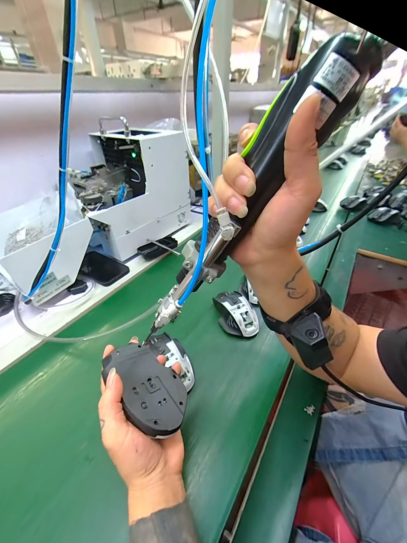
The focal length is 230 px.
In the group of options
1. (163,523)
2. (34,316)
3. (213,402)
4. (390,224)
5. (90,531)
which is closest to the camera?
(163,523)

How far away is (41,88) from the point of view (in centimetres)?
49.6

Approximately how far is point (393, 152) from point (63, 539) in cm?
188.3

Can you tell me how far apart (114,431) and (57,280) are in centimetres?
38.2

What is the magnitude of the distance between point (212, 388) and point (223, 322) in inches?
4.81

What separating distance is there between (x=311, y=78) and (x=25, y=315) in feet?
1.986

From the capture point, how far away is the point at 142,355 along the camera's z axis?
0.288m

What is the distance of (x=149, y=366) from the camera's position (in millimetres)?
279

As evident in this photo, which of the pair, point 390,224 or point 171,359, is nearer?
point 171,359

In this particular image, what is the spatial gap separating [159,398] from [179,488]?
83 mm

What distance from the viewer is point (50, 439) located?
12.20 inches

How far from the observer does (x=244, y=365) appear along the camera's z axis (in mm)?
405

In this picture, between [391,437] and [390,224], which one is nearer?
[391,437]

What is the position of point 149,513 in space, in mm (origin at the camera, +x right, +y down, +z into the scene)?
(-47, 213, 196)

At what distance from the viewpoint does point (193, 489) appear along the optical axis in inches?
10.32

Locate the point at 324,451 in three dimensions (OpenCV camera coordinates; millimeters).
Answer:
(231, 343, 428)

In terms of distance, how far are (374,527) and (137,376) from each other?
43.4 cm

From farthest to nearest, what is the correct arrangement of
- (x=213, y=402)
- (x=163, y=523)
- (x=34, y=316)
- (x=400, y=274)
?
(x=400, y=274)
(x=34, y=316)
(x=213, y=402)
(x=163, y=523)

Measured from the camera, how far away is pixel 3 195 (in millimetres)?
548

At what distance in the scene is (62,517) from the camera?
25.3 centimetres

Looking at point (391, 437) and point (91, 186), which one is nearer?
point (391, 437)

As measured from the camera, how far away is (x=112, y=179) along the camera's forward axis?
69.0 centimetres

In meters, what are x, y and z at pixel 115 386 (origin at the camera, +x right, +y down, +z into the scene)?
(-0.089, 0.117, 0.228)
